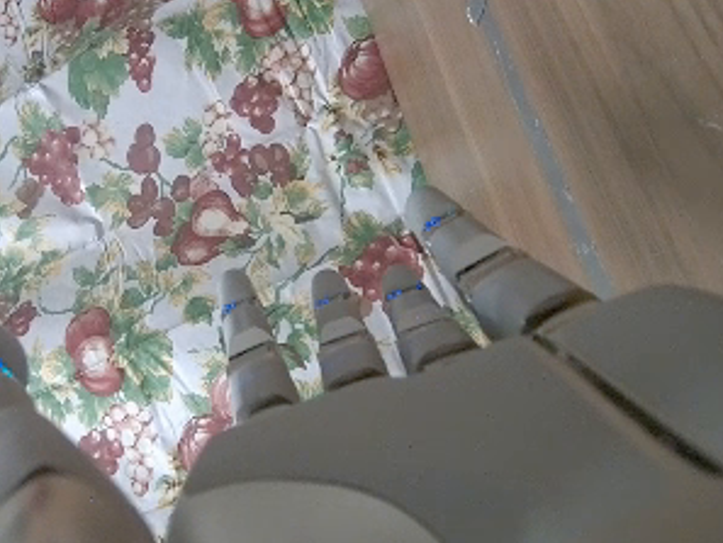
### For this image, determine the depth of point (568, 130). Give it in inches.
Looks like 10 in.

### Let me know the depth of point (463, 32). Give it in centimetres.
It's roughly 34 cm from the lens.

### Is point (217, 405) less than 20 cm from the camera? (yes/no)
No.

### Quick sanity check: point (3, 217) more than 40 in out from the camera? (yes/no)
No.

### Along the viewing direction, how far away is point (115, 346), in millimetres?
Its depth is about 498 mm.

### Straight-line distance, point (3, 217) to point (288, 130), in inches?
Best guess: 14 in.

